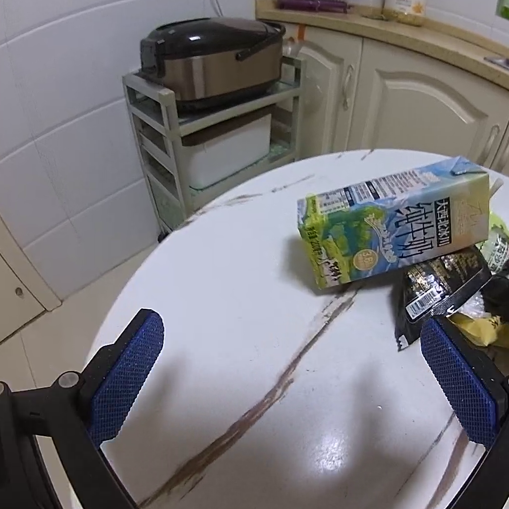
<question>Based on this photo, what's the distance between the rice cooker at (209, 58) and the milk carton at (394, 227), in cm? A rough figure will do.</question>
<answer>65 centimetres</answer>
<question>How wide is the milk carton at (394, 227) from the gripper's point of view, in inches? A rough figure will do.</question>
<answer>3 inches</answer>
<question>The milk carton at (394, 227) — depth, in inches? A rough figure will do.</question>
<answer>8 inches</answer>
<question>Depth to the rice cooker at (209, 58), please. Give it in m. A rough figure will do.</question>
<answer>0.65 metres</answer>
